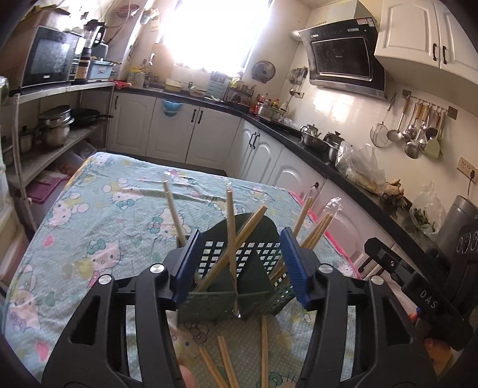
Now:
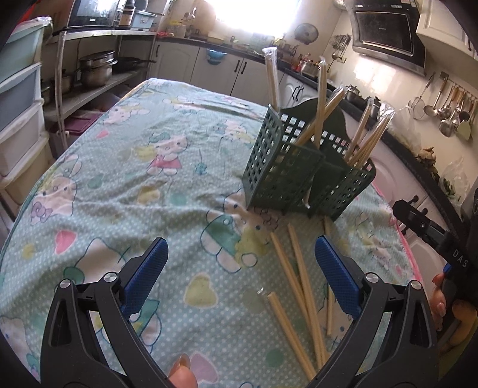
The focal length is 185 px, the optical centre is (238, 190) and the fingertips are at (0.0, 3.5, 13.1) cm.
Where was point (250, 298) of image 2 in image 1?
out of view
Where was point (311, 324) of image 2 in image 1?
out of view
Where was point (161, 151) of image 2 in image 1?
[97, 266]
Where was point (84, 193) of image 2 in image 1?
[44, 309]
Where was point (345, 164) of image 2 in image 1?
[269, 284]
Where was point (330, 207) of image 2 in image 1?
[267, 308]
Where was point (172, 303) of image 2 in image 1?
out of view
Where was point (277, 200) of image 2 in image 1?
[204, 317]
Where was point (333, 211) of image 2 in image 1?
[272, 309]
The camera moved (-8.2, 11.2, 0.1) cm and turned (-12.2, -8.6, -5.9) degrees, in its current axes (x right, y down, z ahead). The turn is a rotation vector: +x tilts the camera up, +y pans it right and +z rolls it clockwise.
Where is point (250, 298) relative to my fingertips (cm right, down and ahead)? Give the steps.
In image 1: out of view, so can't triangulate
Estimated depth ≈ 15.9 cm
Right of the camera ≈ 1.2 cm
Down from the camera ≈ 10.6 cm
From the fingertips = (right, down, depth) - fingertips = (1.2, 10.6, 15.9) - (0.0, 3.5, 13.1) = (1.2, 7.1, 2.8) cm
If I closed now, would that point be between the fingertips? no
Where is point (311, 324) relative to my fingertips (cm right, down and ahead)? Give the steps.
In image 1: out of view, so can't triangulate
Estimated depth ≈ 14.5 cm
Right of the camera ≈ 7.7 cm
Down from the camera ≈ 14.1 cm
From the fingertips = (right, down, depth) - fingertips = (7.7, 14.1, 14.5) - (0.0, 3.5, 13.1) = (7.7, 10.6, 1.4) cm
If I closed now, would that point be between the fingertips? no
